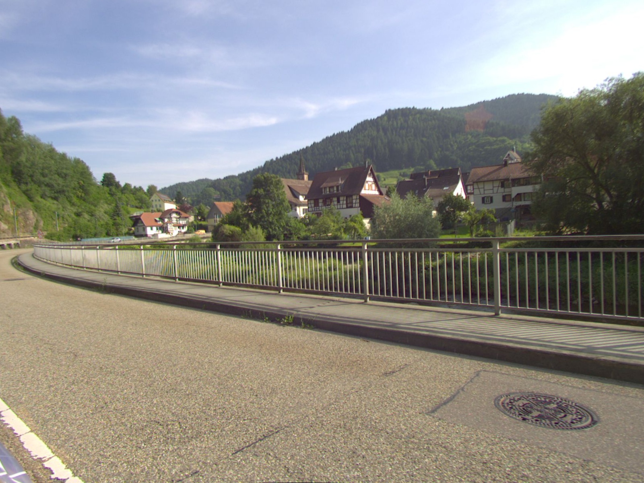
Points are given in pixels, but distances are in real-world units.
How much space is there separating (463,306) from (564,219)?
134 feet

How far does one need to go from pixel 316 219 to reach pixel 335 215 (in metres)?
4.37

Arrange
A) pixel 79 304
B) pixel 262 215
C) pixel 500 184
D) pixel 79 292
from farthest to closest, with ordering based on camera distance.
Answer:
pixel 500 184
pixel 262 215
pixel 79 292
pixel 79 304

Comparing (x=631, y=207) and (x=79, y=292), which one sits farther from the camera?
(x=631, y=207)

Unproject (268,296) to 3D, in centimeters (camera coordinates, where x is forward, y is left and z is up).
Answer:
(896, 121, -120)

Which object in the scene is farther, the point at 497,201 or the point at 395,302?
the point at 497,201

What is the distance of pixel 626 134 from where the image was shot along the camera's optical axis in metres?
31.0

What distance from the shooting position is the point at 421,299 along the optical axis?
7144 millimetres

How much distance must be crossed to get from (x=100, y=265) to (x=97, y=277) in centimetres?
234

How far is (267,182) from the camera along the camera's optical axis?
218ft

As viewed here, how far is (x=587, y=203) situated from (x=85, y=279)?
38812 millimetres

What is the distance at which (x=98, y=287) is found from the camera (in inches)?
507

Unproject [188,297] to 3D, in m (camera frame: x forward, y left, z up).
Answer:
(9.22, 3.11, -1.27)

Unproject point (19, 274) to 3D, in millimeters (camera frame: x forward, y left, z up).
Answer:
(21076, 16424, -1721)

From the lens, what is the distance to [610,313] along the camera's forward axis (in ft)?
18.1

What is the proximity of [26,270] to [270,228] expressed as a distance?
43.6 meters

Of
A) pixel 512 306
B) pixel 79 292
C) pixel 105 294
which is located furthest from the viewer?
pixel 79 292

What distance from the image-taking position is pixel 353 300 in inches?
319

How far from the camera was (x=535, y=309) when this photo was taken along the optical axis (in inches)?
239

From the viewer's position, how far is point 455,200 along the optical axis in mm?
65185

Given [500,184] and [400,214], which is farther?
[500,184]

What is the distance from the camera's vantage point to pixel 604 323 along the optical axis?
562 cm

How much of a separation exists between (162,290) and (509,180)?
72850 millimetres
